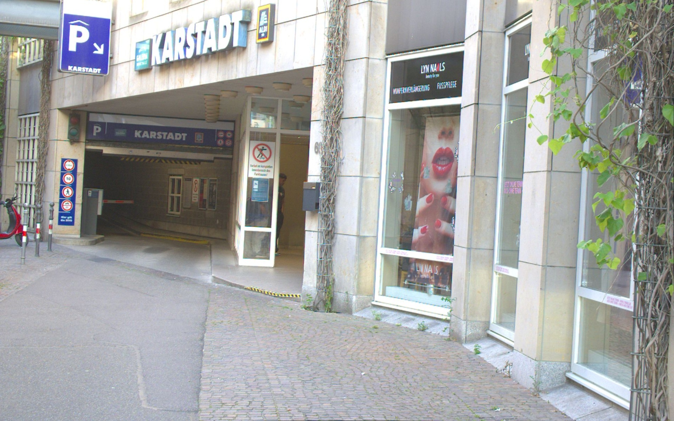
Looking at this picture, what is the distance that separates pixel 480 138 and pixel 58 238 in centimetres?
1855

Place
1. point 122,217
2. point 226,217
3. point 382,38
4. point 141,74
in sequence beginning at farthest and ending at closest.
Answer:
point 122,217
point 226,217
point 141,74
point 382,38

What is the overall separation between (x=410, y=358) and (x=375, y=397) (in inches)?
93.6

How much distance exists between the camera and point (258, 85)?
19.8m

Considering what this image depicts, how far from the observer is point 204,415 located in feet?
26.8

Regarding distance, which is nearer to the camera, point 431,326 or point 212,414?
point 212,414

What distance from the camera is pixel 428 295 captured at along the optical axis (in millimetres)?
14536

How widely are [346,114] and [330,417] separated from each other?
7.88 metres

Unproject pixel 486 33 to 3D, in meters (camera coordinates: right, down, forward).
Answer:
(1.57, -1.77, 12.39)

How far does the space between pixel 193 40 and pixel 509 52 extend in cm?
937

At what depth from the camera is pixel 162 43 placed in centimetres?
2213

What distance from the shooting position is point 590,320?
9297 millimetres

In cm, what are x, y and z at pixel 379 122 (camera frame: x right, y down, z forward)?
(56, -105, 1521)

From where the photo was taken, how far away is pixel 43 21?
25857 mm

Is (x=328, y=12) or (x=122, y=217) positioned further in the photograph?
(x=122, y=217)

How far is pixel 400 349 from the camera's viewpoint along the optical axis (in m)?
11.9

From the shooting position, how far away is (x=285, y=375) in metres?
10.0

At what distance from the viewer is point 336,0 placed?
626 inches

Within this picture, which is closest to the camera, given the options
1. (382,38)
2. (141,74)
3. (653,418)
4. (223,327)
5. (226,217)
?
(653,418)

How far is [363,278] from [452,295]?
54.2 inches

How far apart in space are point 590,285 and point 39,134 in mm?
25511

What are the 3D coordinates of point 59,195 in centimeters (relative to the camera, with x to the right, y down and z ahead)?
(-665, -25, 2909)

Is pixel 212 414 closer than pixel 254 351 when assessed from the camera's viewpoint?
Yes
